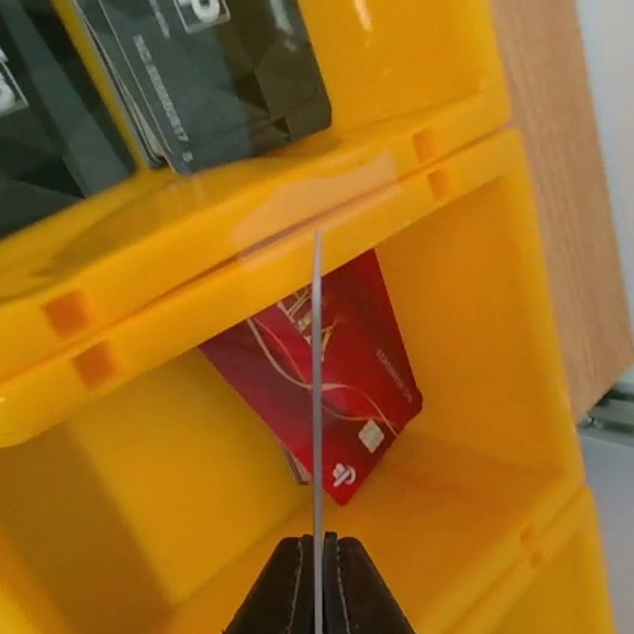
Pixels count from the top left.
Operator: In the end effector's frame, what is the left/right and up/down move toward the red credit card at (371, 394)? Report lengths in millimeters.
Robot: Shift 18 mm right and 30 mm down.
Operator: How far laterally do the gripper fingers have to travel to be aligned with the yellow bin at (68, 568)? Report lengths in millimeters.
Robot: My estimate is 73 mm left.
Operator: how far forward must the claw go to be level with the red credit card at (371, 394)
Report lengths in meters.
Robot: About 0.112 m, forward only.
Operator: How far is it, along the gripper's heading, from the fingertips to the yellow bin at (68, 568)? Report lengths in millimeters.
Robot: About 57 mm.
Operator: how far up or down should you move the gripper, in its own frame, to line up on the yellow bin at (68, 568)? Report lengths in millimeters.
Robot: The gripper should go 59 mm down.
